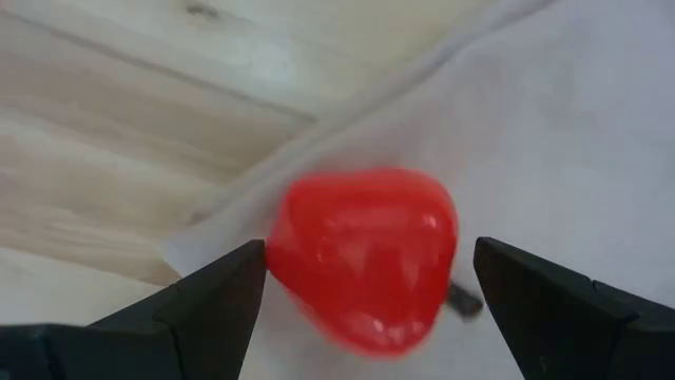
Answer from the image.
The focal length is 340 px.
1. If the camera wanted to lean toward the pale cloth near (571, 126), which way would it lean, left or right?
right
2. To move the pale cloth near (571, 126) off the picture by the shortest route, should it be slid left or right?
right
